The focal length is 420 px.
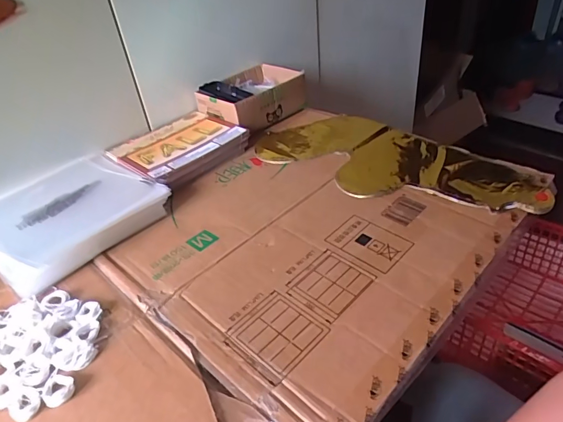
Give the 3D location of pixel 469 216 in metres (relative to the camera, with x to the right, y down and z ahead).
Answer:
(0.252, 0.007, 0.559)

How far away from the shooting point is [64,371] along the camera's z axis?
1.337 ft

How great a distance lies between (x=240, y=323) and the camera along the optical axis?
17.31 inches

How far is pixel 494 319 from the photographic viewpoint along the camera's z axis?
2.930 feet

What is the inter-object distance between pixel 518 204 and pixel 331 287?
11.57 inches

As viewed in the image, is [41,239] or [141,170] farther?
[141,170]

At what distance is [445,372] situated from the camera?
2.272 feet

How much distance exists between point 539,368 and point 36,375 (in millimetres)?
717

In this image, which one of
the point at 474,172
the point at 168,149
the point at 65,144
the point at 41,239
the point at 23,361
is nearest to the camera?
the point at 23,361

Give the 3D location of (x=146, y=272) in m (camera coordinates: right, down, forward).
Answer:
(-0.166, 0.076, 0.513)

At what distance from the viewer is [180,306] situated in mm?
466

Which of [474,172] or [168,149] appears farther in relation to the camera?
[168,149]

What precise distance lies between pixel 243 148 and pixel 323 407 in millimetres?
491

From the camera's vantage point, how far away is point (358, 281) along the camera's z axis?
18.73 inches

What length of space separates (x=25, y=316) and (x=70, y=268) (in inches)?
3.39

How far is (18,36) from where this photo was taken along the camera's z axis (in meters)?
0.699

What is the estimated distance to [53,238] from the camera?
0.568 metres

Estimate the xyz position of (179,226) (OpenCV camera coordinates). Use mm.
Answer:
(-143, 22, 585)

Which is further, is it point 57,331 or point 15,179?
point 15,179

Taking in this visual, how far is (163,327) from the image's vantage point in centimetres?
44.7

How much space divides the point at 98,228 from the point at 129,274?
0.365ft

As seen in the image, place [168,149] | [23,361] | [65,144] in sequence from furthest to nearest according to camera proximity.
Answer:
[65,144] → [168,149] → [23,361]

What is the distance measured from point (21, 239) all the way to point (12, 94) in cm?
34.6
